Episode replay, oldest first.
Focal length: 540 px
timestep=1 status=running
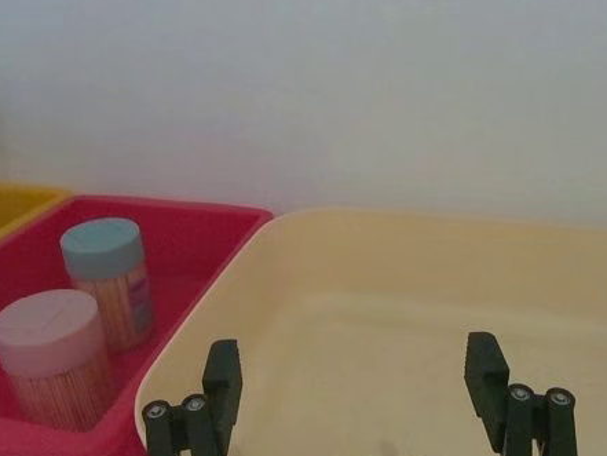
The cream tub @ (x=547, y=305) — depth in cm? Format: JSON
{"value_cm": 38.1}
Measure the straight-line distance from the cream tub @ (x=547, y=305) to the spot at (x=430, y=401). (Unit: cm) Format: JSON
{"value_cm": 12.4}
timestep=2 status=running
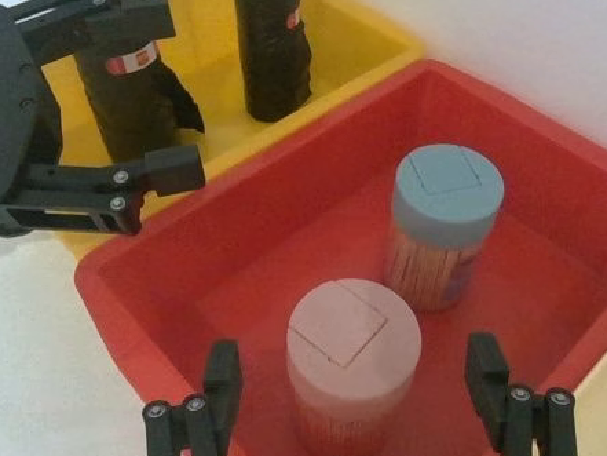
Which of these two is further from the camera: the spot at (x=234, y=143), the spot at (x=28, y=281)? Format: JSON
{"value": "spot at (x=234, y=143)"}
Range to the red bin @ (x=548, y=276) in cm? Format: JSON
{"value_cm": 29.5}
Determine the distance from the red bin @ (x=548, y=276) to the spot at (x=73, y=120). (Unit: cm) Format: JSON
{"value_cm": 32.3}
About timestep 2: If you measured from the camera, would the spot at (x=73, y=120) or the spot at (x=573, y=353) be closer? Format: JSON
{"value": "spot at (x=573, y=353)"}
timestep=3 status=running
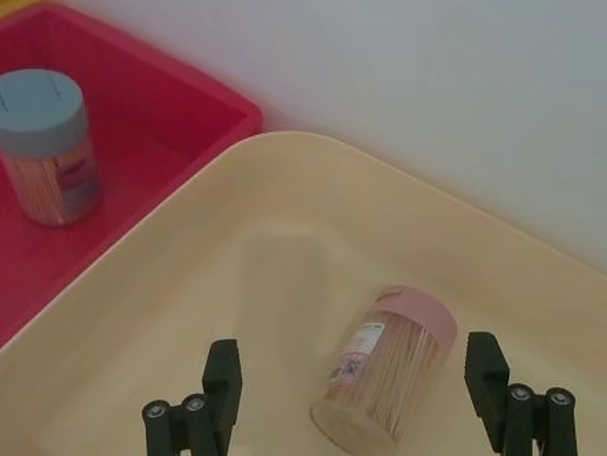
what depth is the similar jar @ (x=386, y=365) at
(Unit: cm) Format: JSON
{"value_cm": 26.1}
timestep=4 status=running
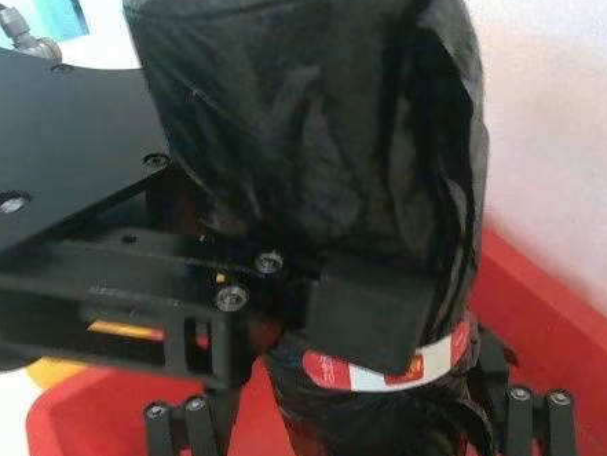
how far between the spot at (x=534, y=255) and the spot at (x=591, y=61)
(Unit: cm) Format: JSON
{"value_cm": 11.0}
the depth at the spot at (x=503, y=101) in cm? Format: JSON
{"value_cm": 26.9}
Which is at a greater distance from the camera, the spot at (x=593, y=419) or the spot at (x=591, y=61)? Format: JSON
{"value": "spot at (x=593, y=419)"}
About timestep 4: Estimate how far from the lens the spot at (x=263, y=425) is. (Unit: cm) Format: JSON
{"value_cm": 29.7}
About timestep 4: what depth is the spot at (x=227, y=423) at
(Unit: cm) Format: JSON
{"value_cm": 14.4}
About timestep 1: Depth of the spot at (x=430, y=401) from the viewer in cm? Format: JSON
{"value_cm": 32.6}
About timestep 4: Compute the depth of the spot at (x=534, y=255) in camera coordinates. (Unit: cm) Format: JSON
{"value_cm": 29.0}
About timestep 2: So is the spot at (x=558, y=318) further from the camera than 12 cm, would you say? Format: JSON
{"value": true}
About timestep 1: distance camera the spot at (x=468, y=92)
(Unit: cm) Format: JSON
{"value_cm": 36.3}
